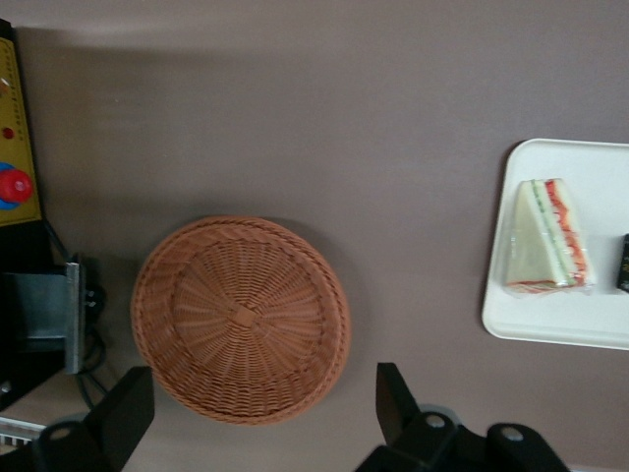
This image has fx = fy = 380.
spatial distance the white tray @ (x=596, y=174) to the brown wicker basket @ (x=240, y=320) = 0.504 meters
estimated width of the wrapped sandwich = 0.080 meters
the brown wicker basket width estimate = 0.289 meters
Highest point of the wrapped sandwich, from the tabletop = 0.102 meters
